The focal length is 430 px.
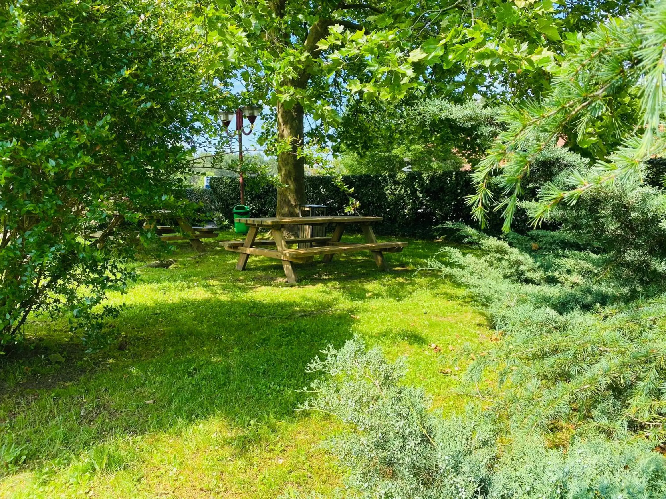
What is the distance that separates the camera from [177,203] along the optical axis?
322 centimetres

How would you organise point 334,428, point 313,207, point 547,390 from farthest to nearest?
1. point 313,207
2. point 334,428
3. point 547,390

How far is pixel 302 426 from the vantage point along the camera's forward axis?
2.70m

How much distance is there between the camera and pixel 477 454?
161cm

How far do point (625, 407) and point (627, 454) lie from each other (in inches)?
22.2

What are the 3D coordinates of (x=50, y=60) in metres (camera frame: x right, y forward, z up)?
(-1.87, 2.84, 1.25)

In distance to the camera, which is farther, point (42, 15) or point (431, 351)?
point (431, 351)

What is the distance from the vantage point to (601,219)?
319 cm

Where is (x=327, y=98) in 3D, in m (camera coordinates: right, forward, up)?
(-0.12, 9.32, 3.28)

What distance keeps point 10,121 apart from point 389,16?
3853 millimetres

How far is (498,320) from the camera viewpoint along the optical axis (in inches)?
114

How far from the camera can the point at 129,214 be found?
3.00 meters

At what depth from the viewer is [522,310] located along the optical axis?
2.59 meters

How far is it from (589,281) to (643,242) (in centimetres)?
53

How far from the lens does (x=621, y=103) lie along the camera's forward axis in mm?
1571

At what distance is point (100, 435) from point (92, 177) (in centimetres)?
166

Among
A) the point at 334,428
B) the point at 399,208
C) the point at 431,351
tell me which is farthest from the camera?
the point at 399,208

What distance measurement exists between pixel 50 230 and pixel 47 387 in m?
1.15

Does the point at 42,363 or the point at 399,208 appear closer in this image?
the point at 42,363

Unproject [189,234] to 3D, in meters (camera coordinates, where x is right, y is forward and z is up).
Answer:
(-1.32, 3.92, 0.13)

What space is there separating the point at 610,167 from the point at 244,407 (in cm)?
257

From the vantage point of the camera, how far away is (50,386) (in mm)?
3139
